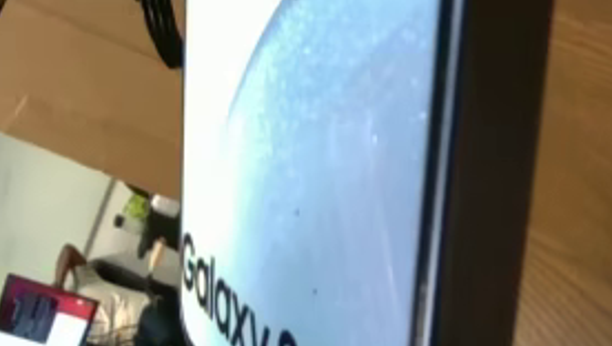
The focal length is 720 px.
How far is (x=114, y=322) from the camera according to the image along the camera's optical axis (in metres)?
3.326

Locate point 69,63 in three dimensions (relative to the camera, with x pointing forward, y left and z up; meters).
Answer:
(0.826, 0.269, 0.124)

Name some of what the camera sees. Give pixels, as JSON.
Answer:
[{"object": "screen", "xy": [300, 174]}]

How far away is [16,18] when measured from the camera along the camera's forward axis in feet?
2.656

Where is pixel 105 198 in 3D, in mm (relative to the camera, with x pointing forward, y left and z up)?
(3547, 994, -130)

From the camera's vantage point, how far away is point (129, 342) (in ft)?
10.126

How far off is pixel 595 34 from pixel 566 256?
0.206m

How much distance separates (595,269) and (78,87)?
58.9 cm

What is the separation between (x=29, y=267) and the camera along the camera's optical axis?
11.228 ft

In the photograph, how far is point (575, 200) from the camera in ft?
1.865

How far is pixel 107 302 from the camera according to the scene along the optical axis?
3.377 m

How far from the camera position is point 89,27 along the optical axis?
2.714ft

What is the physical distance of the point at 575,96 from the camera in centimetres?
62.4
